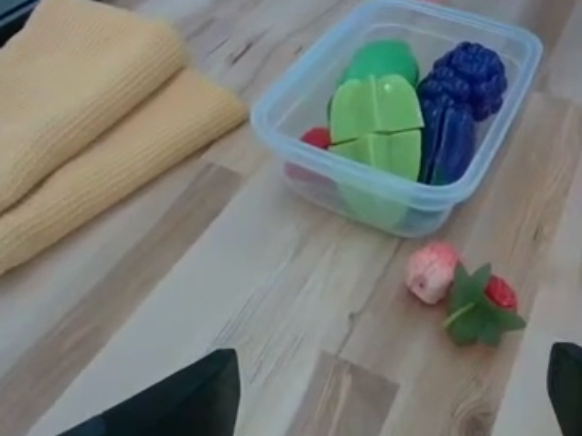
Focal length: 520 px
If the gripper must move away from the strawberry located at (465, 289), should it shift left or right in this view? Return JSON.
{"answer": "left"}
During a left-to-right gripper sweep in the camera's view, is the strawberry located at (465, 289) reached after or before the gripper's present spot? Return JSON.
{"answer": "after"}
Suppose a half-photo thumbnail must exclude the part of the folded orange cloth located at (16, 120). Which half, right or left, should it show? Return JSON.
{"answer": "right"}
